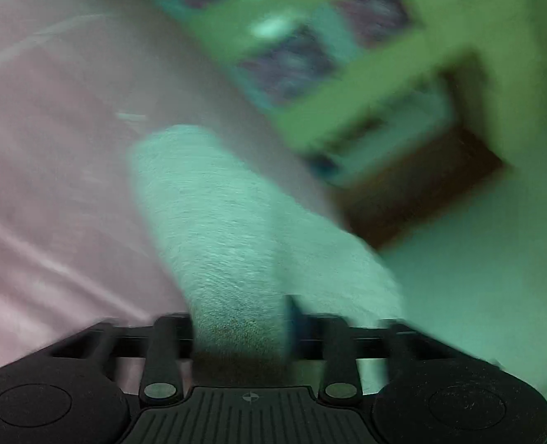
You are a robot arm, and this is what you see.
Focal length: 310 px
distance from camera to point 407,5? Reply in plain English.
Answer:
From the lens, point 407,5 is about 1.38 m away.
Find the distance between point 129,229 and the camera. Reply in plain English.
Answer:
The estimated depth of point 129,229 from the camera is 0.25 m.
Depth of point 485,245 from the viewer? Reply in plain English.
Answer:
Along the camera's viewing axis, point 485,245 is 2.17 m out.
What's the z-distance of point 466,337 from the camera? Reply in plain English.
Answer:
Looking through the camera, point 466,337 is about 1.87 m away.
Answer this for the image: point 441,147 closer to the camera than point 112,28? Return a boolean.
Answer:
False
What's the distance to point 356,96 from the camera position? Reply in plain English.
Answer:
The depth of point 356,96 is 1.80 m.
